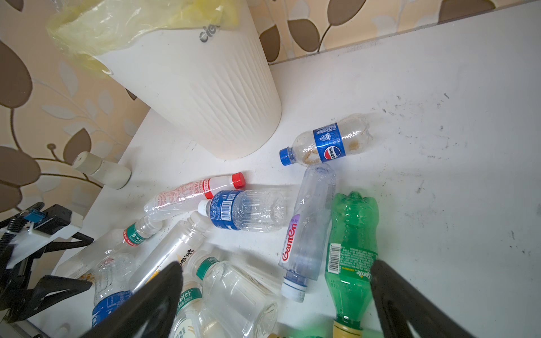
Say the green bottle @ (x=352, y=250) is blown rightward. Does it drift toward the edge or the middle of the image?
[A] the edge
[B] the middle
[A] the edge

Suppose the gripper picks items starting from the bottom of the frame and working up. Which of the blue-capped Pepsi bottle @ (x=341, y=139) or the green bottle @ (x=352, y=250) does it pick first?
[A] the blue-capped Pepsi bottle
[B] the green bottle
[B] the green bottle

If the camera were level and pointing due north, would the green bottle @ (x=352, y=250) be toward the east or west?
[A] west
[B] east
[B] east

